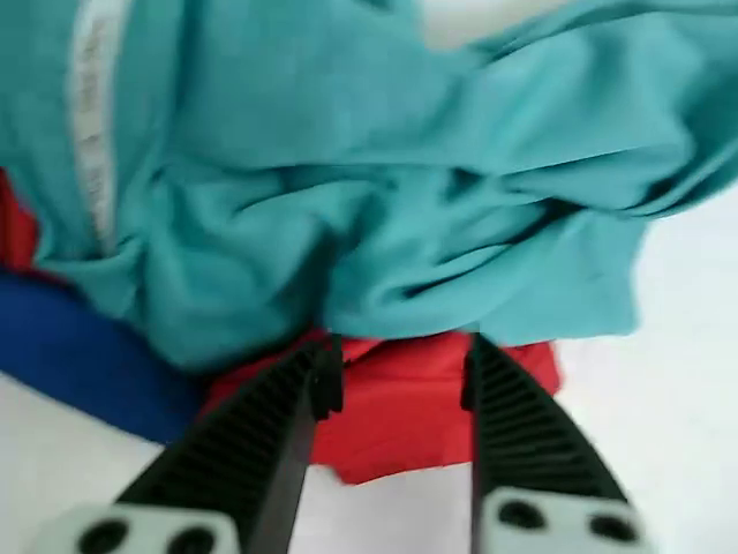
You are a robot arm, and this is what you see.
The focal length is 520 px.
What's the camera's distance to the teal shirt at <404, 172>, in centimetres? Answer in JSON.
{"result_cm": 17.9}
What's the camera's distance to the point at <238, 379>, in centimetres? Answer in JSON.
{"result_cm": 20.5}
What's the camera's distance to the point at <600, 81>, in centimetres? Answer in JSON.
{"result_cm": 17.8}
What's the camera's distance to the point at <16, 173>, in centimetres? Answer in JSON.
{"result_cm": 17.3}
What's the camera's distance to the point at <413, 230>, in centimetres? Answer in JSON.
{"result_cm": 17.2}
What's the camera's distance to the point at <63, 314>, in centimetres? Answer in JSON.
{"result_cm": 19.9}
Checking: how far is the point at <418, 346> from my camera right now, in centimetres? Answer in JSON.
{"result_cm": 18.6}
